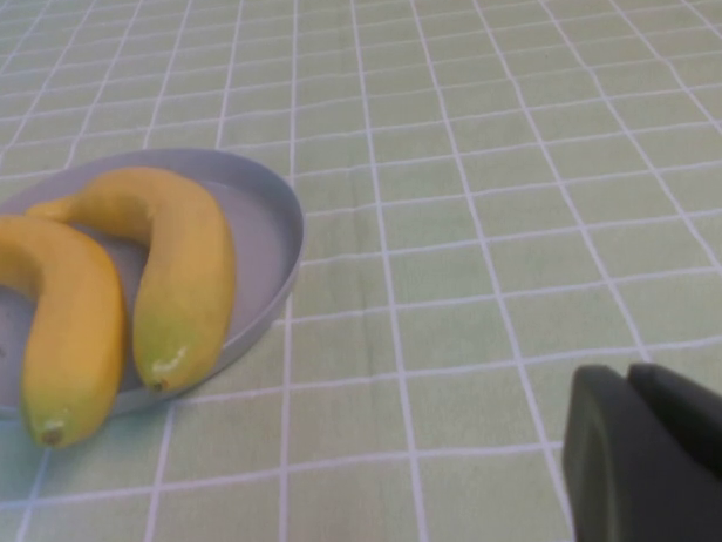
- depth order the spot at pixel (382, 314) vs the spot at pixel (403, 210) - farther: spot at pixel (403, 210)
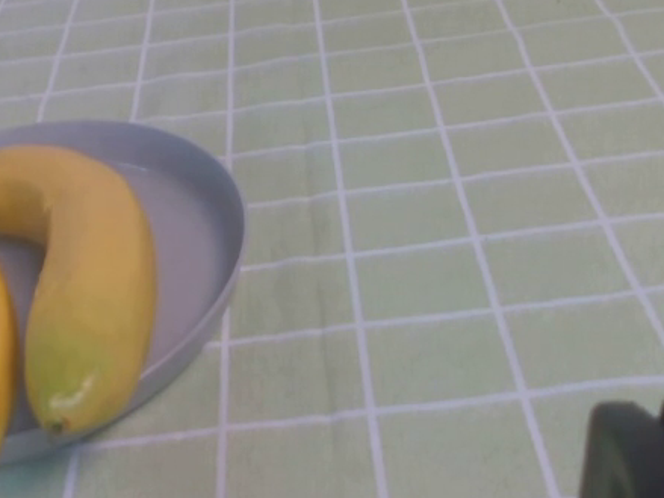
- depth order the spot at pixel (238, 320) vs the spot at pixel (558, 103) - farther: spot at pixel (558, 103)
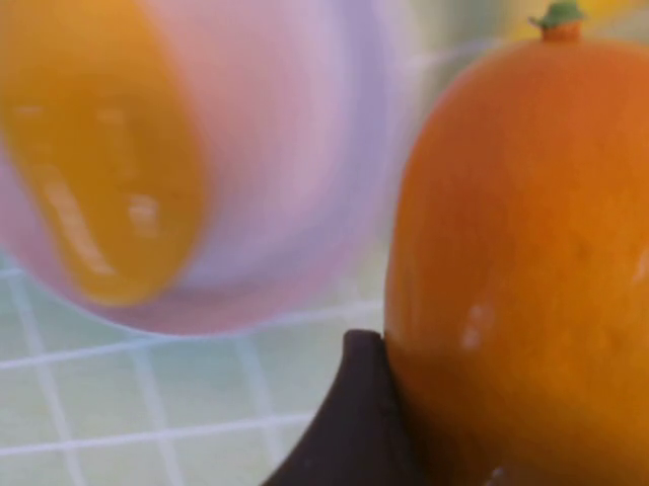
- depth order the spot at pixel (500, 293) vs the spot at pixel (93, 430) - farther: spot at pixel (93, 430)
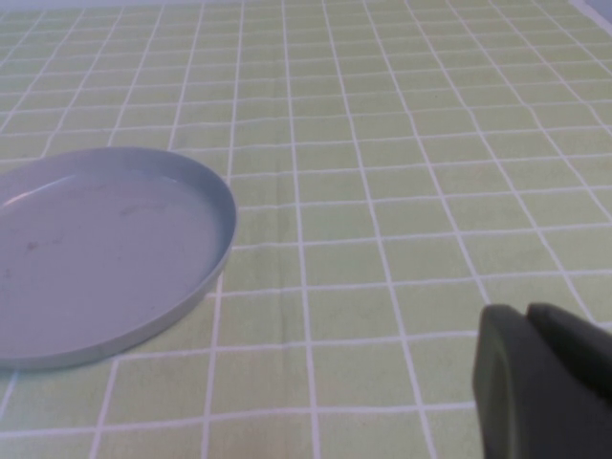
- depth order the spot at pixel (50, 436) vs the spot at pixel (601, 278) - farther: spot at pixel (601, 278)
